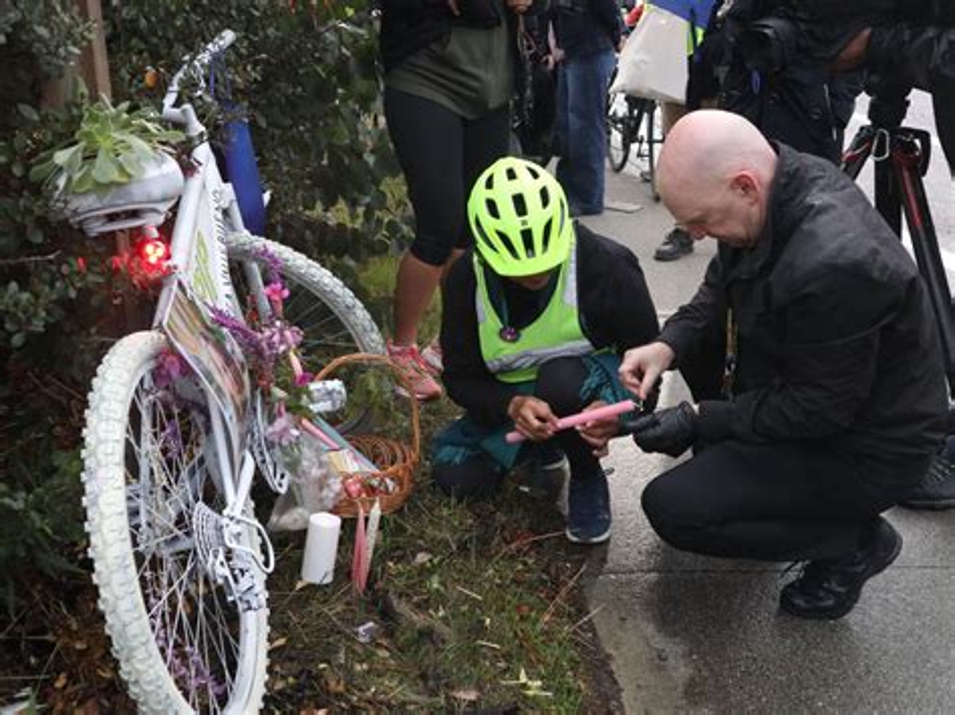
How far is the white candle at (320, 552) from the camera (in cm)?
274.0
